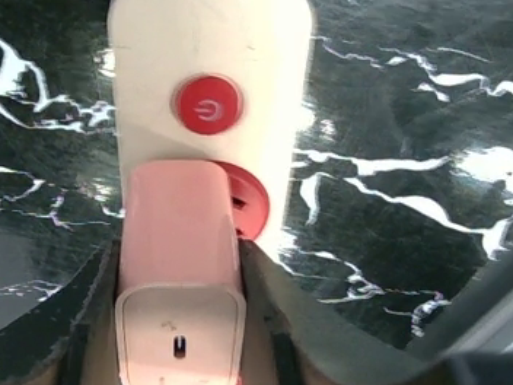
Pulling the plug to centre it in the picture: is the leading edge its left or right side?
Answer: Right
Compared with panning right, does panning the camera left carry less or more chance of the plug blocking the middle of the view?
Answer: More
